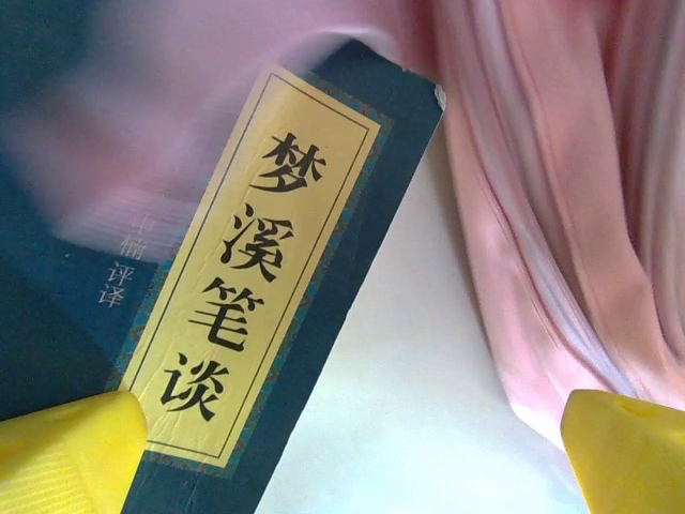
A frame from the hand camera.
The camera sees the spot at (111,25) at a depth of eighty-one millimetres.
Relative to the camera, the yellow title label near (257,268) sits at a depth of ninety-eight millimetres.
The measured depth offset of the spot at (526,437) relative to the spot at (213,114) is ninety-three millimetres.
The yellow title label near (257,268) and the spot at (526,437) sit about one hundred fifty-two millimetres from each other.
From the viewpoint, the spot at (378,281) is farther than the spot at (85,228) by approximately forty-one millimetres.
